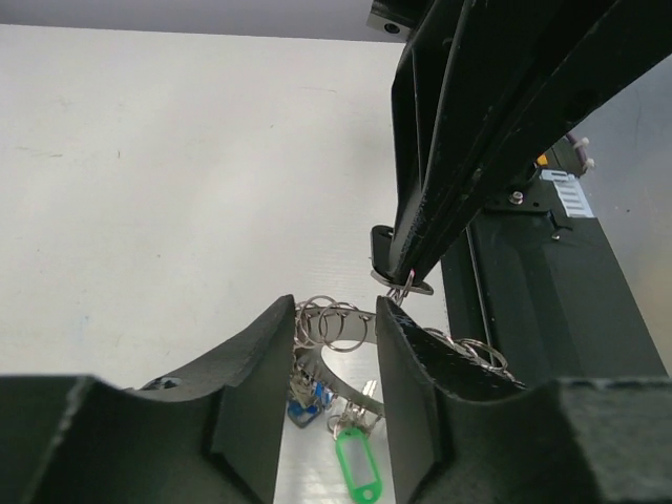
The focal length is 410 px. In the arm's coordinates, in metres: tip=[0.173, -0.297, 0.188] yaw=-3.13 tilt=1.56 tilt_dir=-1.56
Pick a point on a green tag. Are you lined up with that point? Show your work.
Green tag: at (355, 457)
Spot straight below the gripper: (327, 439)
Gap right in the picture ≈ 0.020 m
Gap up in the picture ≈ -0.011 m
Picture right, in the arm's axes = (cos(yaw), sin(yaw)) = (cos(-3.13), sin(-3.13)) = (-1.000, -0.012)
Picture up, in the arm's axes = (-sin(yaw), cos(yaw)) = (0.012, -1.000)
Move = gap right * picture right + gap up * picture up = 0.020 * (-1.000, -0.012) + (-0.011) * (0.012, -1.000) = (-0.020, 0.011) m
Target = tip + move = (0.173, -0.297) + (-0.020, 0.011) = (0.153, -0.286) m
Length of the move = sqrt((-0.020)^2 + 0.011^2) = 0.023 m
Lined up (within 0.02 m)? 0.023 >= 0.02, so no
